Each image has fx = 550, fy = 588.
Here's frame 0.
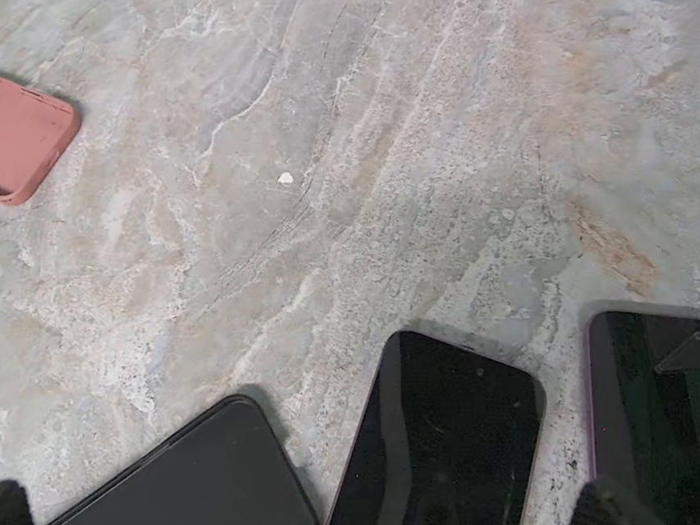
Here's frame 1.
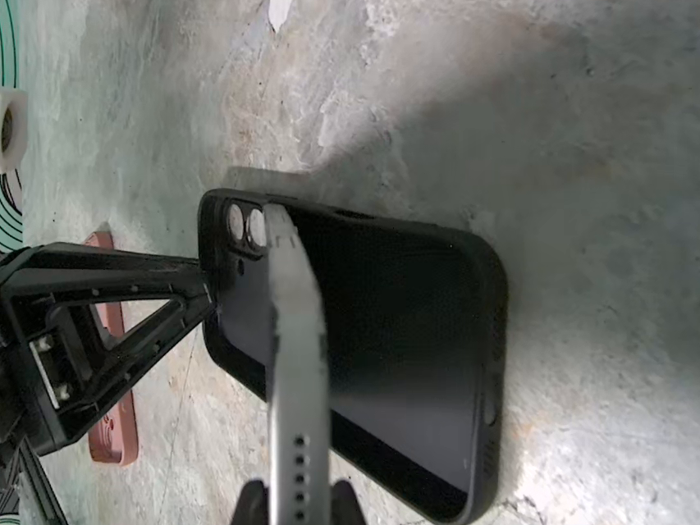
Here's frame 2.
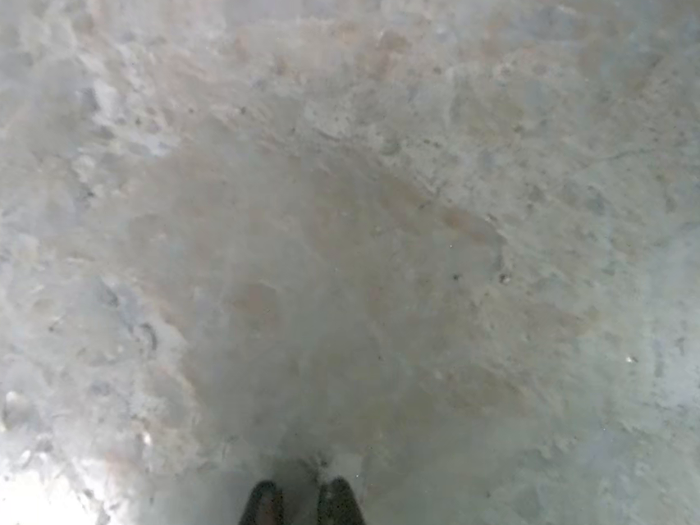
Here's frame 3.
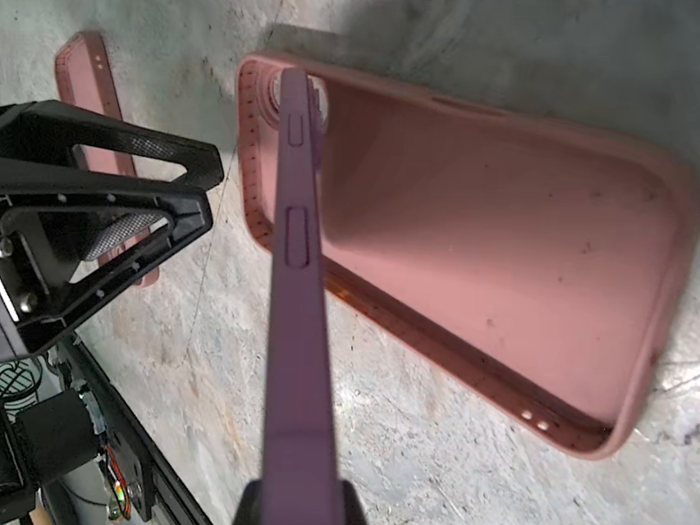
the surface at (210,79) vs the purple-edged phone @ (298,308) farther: surface at (210,79)
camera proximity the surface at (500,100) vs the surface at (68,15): surface at (500,100)
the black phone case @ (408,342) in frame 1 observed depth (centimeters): 17
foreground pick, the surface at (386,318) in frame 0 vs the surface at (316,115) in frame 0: surface at (386,318) in frame 0
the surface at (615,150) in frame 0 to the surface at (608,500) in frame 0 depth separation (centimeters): 22
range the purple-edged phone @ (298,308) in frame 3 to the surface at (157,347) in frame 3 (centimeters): 31
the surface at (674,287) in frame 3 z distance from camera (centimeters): 13
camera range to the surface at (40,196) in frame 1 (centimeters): 55
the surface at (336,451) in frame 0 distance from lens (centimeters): 26
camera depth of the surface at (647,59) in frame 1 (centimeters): 11
